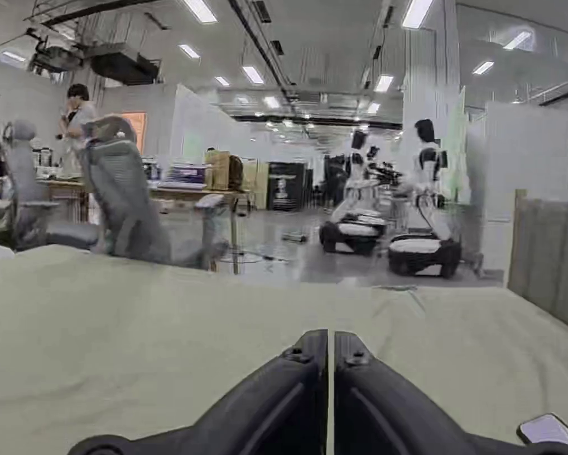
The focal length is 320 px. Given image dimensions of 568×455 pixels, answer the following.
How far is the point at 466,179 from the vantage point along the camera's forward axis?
3.159m

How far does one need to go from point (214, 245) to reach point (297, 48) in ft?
23.392

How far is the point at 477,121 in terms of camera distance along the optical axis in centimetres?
288.2

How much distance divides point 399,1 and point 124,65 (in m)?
5.896

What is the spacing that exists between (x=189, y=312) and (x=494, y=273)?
9.511 feet

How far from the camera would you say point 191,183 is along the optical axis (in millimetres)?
2220

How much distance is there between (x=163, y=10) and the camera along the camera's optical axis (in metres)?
5.575

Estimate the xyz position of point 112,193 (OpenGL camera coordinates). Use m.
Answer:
(-0.691, 0.118, -1.169)

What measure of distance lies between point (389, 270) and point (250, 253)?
152.7 cm

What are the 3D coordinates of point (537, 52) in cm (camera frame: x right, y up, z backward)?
(552.2, 383.0, -471.7)

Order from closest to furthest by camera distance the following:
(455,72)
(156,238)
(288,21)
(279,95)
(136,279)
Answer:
(136,279), (156,238), (455,72), (288,21), (279,95)

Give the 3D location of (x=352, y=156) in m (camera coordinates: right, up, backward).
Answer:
(0.807, 0.833, -3.620)

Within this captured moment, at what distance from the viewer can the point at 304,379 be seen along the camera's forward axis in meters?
0.084

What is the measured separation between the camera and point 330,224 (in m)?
3.793

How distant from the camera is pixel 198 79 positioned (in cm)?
714.5

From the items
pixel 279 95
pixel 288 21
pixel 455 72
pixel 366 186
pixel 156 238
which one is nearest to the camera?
pixel 156 238

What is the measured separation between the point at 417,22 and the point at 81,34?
7042mm

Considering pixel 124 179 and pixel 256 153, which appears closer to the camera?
pixel 124 179

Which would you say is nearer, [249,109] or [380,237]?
[380,237]

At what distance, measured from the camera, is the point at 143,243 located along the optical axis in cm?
128.2

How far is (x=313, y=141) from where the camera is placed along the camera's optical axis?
7.047 meters

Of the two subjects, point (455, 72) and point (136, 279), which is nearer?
point (136, 279)

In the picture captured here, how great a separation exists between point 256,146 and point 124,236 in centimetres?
636.4
